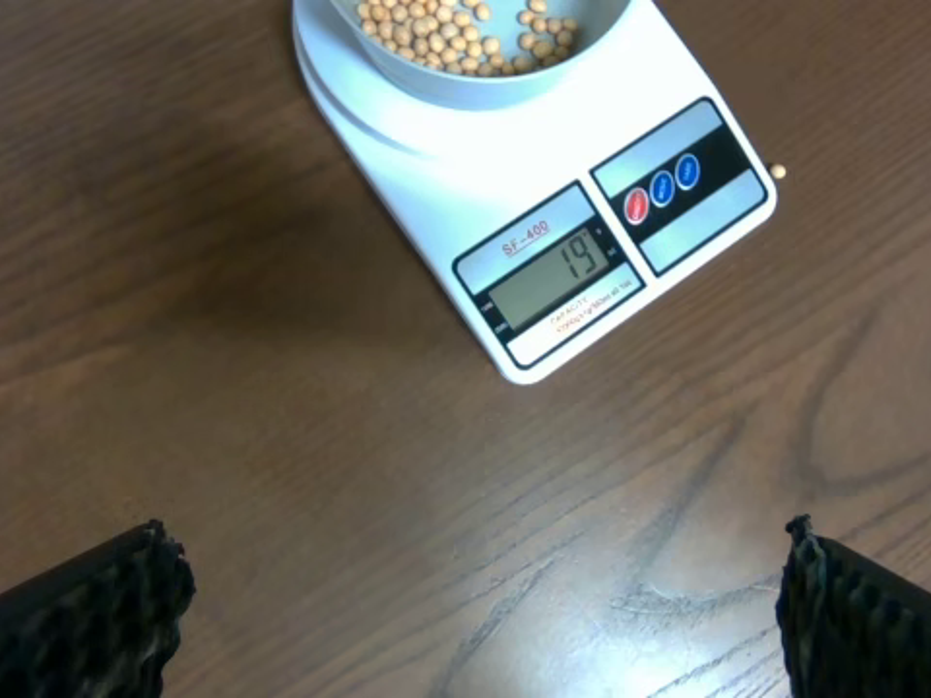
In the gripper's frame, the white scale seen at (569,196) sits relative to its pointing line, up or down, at 1.2 cm up.
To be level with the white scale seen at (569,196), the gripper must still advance 20.1 cm.
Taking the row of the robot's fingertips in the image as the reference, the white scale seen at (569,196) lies above it.
